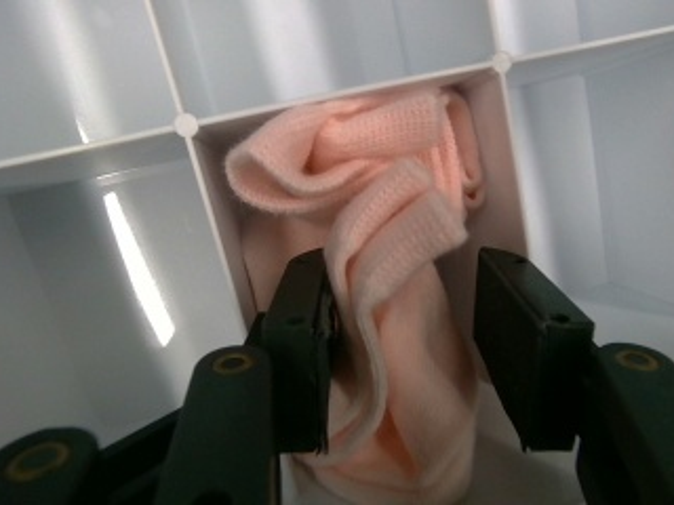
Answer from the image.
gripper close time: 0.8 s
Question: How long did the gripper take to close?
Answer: The gripper took 0.8 s to close.

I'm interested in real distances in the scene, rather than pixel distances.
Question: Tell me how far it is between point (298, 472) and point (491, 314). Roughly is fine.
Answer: 5 cm

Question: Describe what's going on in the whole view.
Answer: Two black gripper fingers are positioned on either side of a crumpled pink fabric item in one compartment of a white organizer. The neighbouring compartments in view look empty, and light reflects off the glossy surfaces.

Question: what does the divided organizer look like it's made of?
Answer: It looks like smooth, glossy plastic.

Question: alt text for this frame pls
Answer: A black gripper reaches into a compartment of a white divided tray holding a soft pink knit item.

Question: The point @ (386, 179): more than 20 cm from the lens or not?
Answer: No

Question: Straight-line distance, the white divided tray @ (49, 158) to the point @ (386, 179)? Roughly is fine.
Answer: 6 cm

